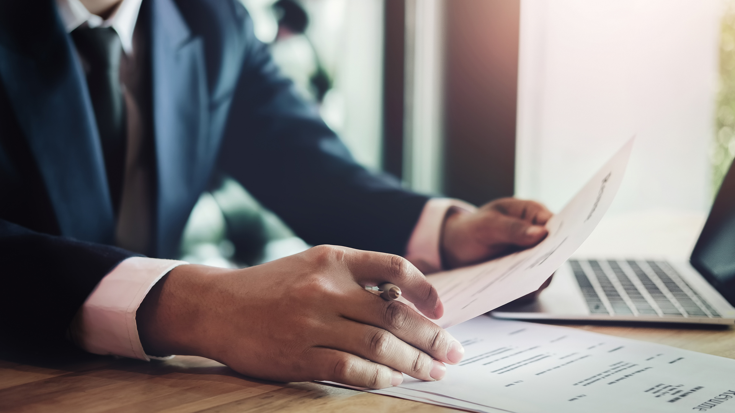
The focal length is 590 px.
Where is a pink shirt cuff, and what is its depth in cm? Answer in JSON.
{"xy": [118, 308], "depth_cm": 33.6}
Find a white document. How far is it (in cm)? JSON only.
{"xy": [530, 262], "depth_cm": 35.5}
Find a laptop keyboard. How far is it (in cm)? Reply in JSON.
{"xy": [637, 289], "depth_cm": 48.5}
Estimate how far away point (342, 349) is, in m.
0.296
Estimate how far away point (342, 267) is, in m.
0.314
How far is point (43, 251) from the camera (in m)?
0.353
